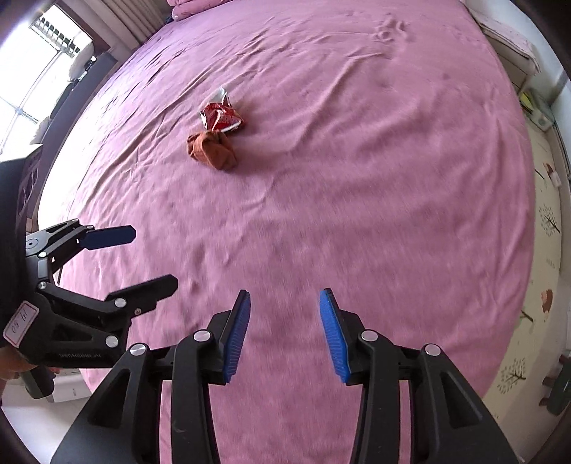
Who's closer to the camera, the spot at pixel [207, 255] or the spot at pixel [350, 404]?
the spot at pixel [350, 404]
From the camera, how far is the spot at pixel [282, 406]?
18.2 cm
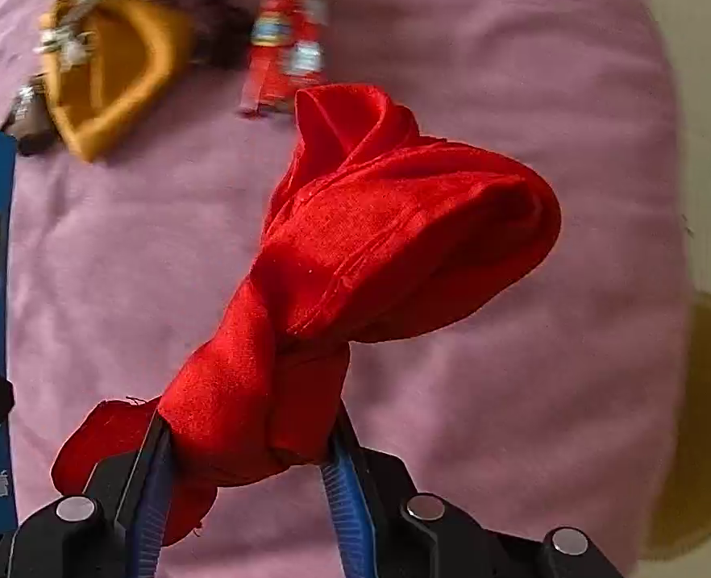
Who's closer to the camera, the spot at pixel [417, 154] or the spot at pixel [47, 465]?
the spot at pixel [417, 154]
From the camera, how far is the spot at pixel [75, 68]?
26.3 cm
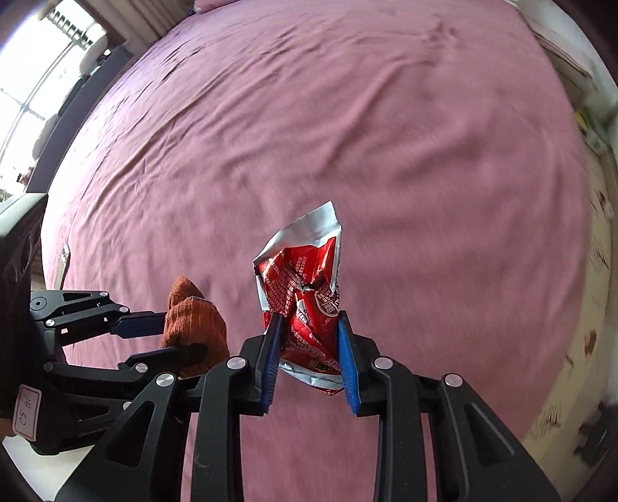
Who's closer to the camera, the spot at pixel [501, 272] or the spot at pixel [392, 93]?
the spot at pixel [501, 272]
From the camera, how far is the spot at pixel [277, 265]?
12.5 cm
